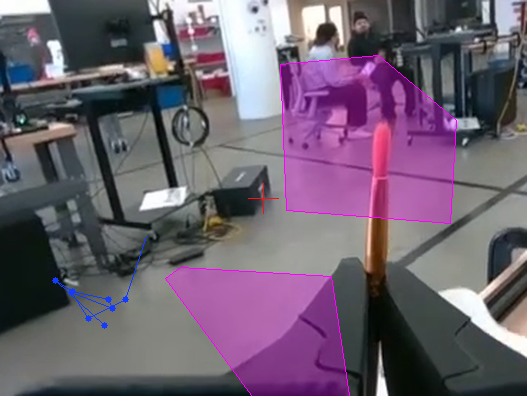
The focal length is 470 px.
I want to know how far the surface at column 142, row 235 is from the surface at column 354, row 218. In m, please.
1.34m
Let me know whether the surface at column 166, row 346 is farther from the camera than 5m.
No
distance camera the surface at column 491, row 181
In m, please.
2.95m
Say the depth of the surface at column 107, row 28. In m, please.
2.71m
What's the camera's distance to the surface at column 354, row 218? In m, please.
2.82m
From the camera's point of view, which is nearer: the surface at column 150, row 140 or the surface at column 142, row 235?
The surface at column 142, row 235
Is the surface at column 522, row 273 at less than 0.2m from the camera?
No
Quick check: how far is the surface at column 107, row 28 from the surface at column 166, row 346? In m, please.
1.78m
